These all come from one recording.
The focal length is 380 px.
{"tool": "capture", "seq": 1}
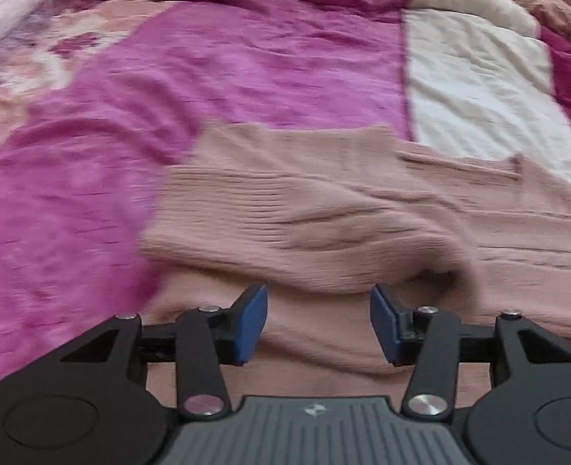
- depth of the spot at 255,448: 5.3 centimeters
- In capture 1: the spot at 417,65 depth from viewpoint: 46.3 centimeters
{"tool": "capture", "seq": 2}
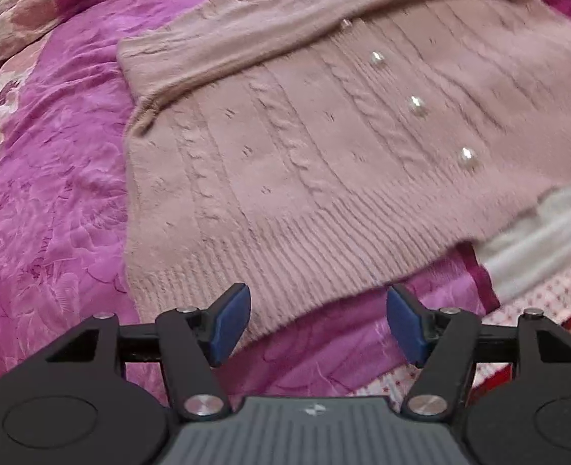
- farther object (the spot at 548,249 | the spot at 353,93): The spot at 353,93
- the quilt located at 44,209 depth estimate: 31.0 centimeters
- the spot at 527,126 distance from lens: 22.7 centimeters
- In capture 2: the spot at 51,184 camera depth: 32.7 centimeters
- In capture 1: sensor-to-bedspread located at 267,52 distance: 43.3 centimeters
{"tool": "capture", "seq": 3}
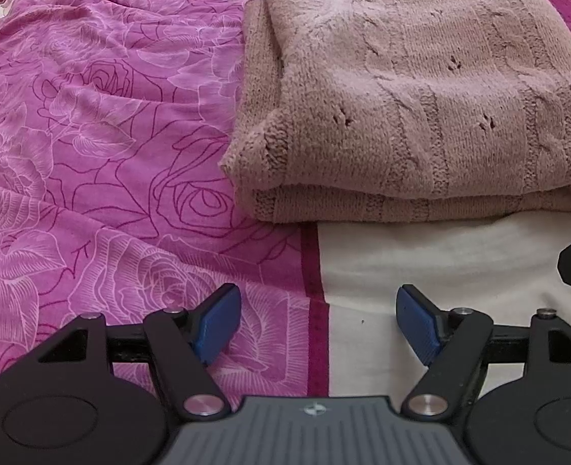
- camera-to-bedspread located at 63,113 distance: 22.3 centimeters
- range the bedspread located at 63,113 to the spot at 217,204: 14.3 centimeters
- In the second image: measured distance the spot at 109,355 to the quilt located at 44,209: 30.5 centimeters
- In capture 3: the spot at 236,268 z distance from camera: 17.5 centimeters
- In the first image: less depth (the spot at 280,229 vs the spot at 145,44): The spot at 280,229
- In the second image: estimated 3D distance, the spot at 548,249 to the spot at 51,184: 41.1 centimeters
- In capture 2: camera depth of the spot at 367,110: 27.1 centimeters
